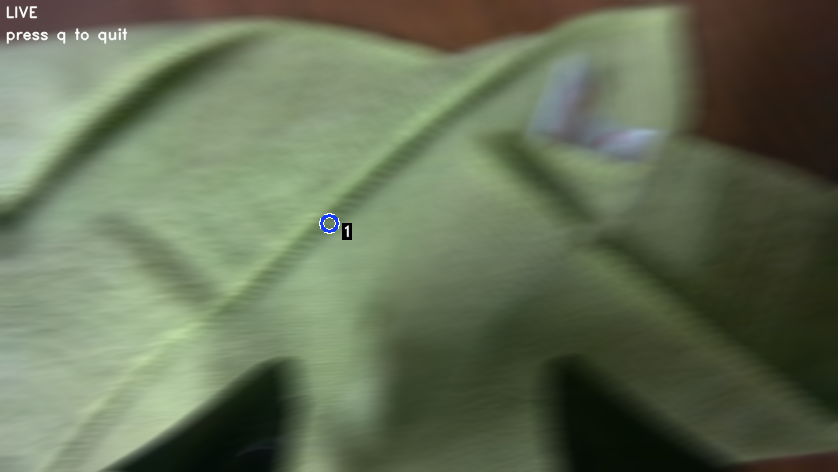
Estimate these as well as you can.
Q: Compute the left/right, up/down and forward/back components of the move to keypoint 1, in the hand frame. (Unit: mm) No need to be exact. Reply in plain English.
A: The fingertips need to go 25 millimeters left, 23 millimeters up and 40 millimeters forward.
